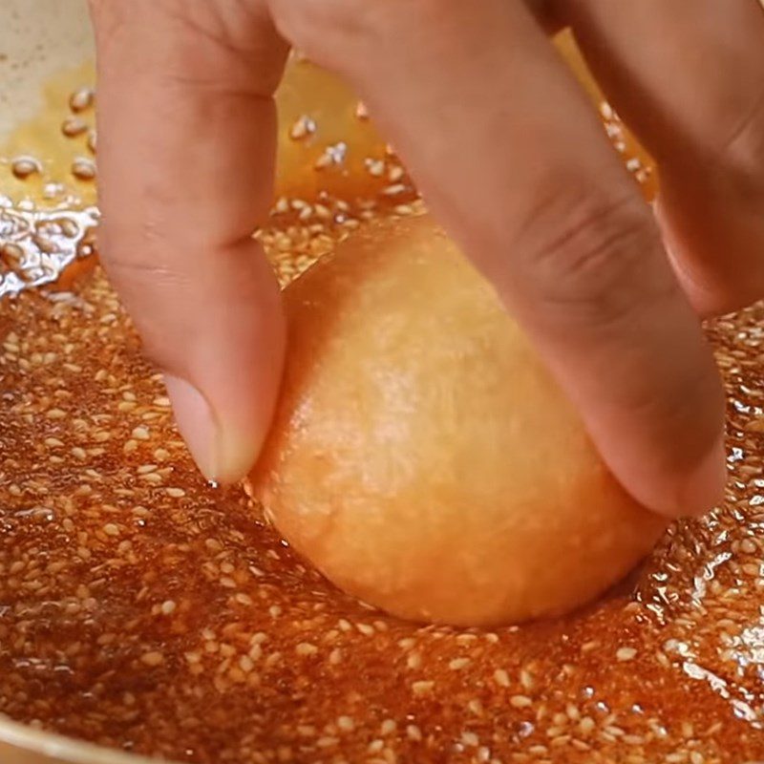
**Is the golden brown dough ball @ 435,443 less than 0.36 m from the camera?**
yes

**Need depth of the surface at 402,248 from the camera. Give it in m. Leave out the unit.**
0.240

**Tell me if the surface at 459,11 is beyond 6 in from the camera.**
yes

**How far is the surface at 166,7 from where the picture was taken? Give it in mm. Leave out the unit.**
215

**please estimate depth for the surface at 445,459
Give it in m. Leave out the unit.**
0.227

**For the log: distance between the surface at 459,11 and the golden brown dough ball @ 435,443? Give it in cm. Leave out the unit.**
5.3

